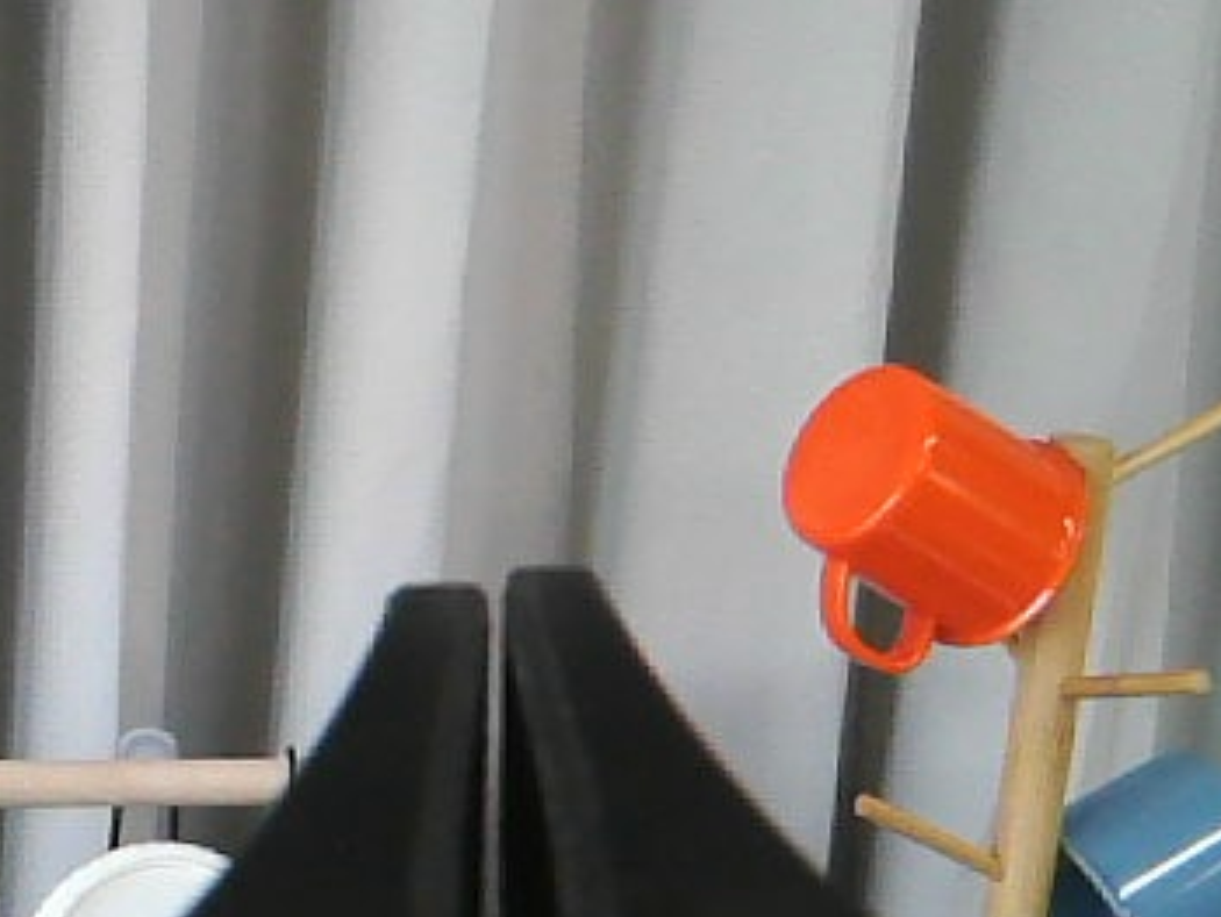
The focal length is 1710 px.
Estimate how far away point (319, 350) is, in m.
0.665
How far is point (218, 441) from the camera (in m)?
0.683
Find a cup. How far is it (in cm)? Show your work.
Position in the image: (919, 496)
Opposite edges: (791, 467), (1048, 599)
Size in the image = √((1048 - 791)² + (599 - 467)²) = 289 px
True size ≈ 8.7 cm
Distance = focal length · true size / size in the image = 1710 · 8.7 / 289 = 51.5 cm
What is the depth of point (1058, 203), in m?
0.708
